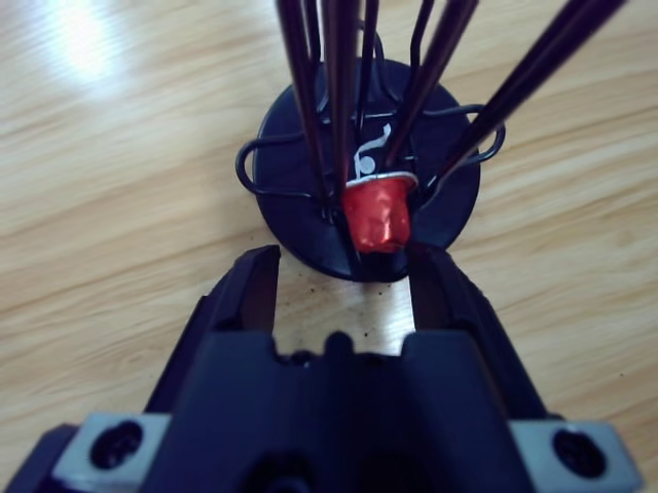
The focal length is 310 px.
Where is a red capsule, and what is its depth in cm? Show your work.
Pixel: (377, 215)
Opposite edges: (379, 174), (379, 252)
Apparent size = 252 - 174 = 78 px
True size ≈ 2.9 cm
Distance from the camera = focal length * true size / apparent size = 310 * 2.9 / 78 = 11.5 cm
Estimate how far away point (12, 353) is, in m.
0.148
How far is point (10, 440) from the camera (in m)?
0.145
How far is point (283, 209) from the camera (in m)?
0.146
